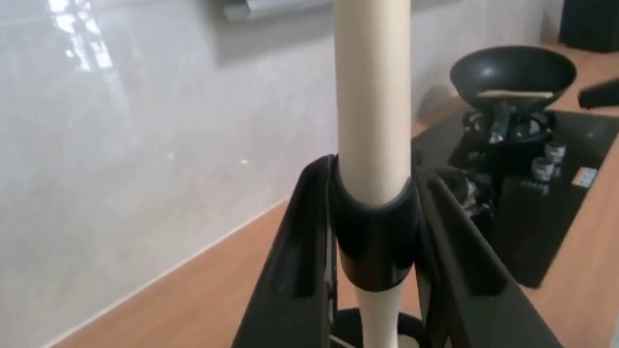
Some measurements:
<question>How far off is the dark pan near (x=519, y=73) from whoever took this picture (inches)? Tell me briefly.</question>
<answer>I'd say 37.6 inches.</answer>
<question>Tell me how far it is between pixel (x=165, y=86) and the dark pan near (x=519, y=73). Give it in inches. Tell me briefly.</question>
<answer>~31.5 inches</answer>
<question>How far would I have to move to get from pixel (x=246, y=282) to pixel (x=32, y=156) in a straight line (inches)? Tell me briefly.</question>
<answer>Estimated: 12.6 inches.</answer>
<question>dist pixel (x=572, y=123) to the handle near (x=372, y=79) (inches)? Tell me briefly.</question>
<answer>Just about 38.2 inches.</answer>
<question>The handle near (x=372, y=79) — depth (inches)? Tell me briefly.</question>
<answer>It's roughly 2.9 inches from the lens.</answer>
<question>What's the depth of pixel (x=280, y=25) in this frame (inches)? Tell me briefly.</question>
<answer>The depth is 29.6 inches.</answer>
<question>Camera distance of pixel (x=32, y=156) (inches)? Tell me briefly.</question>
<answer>Around 20.4 inches.</answer>
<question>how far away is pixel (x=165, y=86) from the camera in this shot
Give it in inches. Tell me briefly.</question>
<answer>Its depth is about 24.4 inches.</answer>
